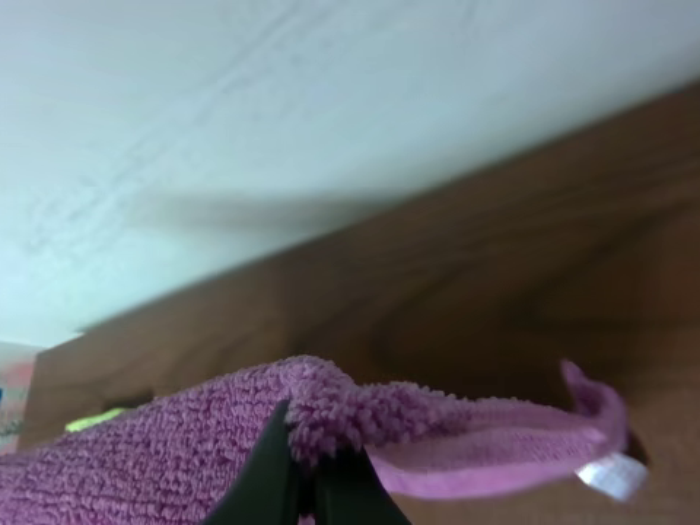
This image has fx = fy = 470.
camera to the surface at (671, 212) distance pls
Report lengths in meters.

0.256 m.

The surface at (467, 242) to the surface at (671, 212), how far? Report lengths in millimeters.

112 mm.

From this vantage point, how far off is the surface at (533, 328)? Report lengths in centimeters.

28.4 cm.

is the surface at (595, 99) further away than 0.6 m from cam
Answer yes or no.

No.

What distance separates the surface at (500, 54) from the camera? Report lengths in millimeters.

271 mm.

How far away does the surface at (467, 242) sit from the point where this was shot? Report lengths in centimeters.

32.7 cm.

